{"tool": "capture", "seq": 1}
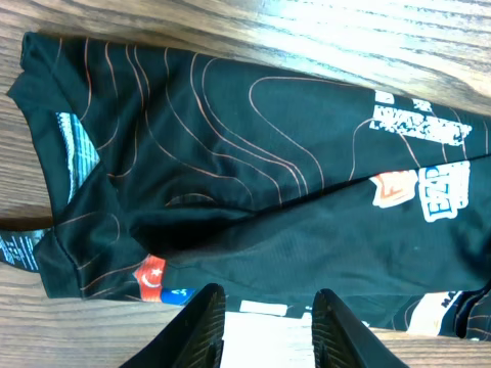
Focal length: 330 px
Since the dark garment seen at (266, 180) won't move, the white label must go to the left in the image to meet it.
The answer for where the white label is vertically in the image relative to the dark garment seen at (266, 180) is down.
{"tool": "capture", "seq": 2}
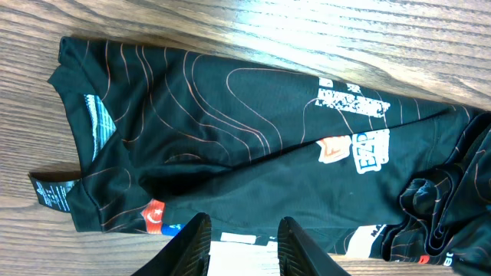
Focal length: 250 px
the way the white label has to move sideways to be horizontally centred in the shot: left.
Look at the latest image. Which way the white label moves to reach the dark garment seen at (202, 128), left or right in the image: left.
